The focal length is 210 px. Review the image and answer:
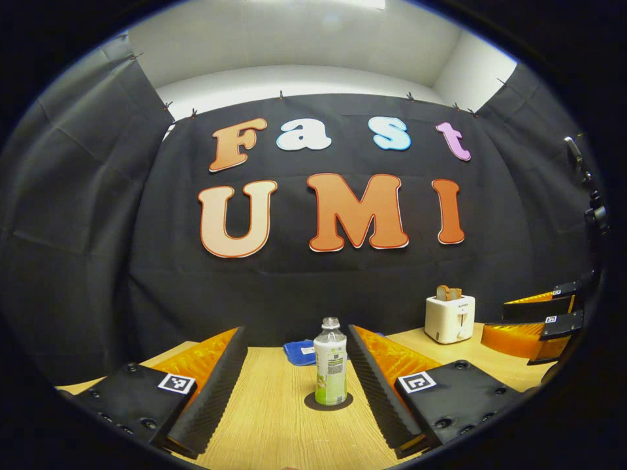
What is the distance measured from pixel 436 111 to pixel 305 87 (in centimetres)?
76.5

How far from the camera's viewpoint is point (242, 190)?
643mm

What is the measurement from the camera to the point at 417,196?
0.689 metres

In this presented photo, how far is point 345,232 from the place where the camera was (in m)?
0.632

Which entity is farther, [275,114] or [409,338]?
[275,114]

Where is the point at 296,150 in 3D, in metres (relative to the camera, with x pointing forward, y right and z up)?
(0.696, -0.057, 0.347)

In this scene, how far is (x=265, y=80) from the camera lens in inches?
38.16

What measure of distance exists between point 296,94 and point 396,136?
612mm

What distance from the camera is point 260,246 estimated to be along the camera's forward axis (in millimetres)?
600

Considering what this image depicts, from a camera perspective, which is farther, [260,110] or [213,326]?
[260,110]

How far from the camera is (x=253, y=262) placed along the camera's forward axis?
0.587m

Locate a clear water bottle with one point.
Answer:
(329, 362)

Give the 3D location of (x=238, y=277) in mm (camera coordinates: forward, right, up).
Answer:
(576, -219, -144)

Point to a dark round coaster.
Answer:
(345,401)

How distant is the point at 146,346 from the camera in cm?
48.4

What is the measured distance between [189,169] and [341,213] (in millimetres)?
625

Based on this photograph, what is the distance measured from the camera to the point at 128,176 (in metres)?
0.548

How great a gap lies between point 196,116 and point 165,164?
38.4 centimetres
